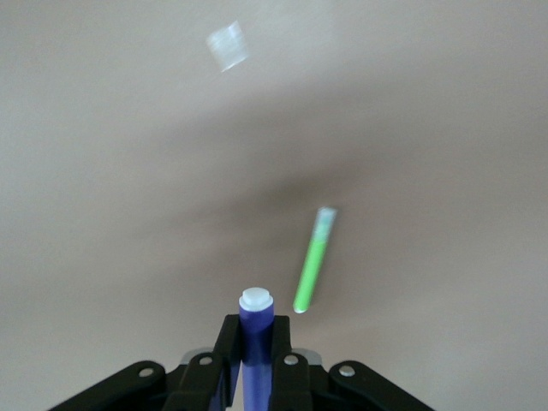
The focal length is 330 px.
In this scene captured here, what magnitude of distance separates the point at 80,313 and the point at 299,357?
37.7 centimetres

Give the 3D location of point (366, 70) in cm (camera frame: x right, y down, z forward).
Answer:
(7.9, -12.2, 29.1)

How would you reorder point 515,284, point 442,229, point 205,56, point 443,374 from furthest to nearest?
point 443,374 > point 515,284 > point 442,229 > point 205,56

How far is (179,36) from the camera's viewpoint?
0.278 meters

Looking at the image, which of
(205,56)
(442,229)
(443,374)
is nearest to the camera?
(205,56)

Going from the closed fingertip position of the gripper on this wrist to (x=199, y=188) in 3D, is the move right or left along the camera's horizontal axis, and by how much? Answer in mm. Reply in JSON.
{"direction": "left", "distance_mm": 68}

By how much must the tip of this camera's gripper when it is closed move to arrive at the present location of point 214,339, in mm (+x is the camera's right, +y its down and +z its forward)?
(-68, 101, 250)

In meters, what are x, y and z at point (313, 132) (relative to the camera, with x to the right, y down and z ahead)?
(0.035, -0.072, 0.312)

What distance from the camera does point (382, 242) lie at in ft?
1.182

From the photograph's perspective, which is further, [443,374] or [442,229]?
[443,374]

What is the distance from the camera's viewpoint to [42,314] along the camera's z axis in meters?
0.396

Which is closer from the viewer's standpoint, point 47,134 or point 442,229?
point 47,134

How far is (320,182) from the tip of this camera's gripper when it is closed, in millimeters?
198

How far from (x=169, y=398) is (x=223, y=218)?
0.262 metres

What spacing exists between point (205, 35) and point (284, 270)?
24.5cm

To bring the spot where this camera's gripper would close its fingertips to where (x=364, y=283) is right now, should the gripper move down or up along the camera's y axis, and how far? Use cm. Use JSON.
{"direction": "down", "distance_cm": 2.4}

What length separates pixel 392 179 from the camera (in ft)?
1.087

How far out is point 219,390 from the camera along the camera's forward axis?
112 millimetres

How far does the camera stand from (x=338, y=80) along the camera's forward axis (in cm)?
29.4

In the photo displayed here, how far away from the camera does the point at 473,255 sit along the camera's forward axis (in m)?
0.368

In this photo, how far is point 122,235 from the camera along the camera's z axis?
35.4cm

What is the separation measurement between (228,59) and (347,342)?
35.1cm

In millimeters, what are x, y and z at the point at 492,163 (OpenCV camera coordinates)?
(214, -46, 325)

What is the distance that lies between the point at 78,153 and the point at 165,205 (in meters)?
0.095

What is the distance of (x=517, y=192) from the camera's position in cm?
33.8

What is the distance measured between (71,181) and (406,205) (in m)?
0.341

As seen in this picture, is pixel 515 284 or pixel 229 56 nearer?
pixel 229 56
